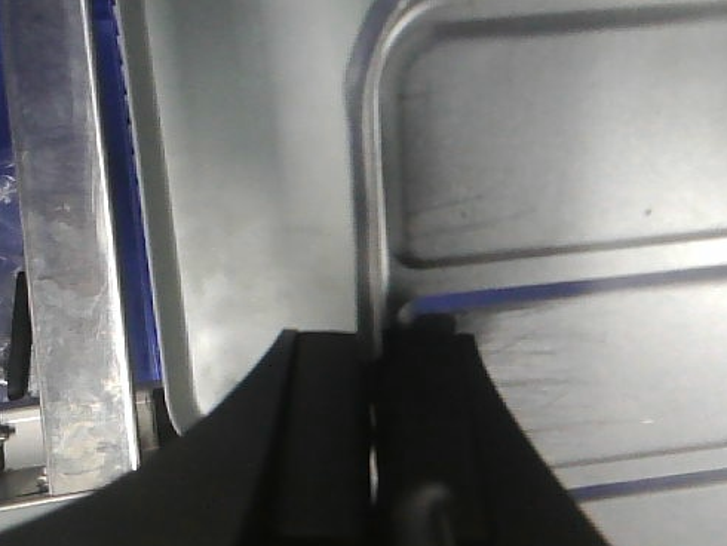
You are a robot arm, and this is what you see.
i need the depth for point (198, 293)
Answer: 12.4 inches.
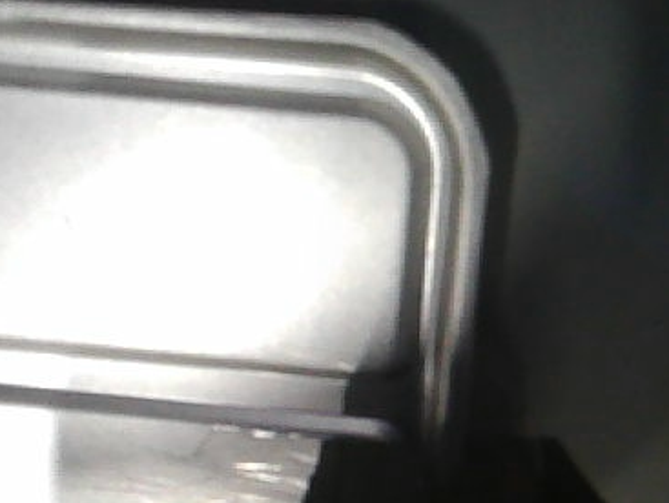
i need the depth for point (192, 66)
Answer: 4.6 inches.
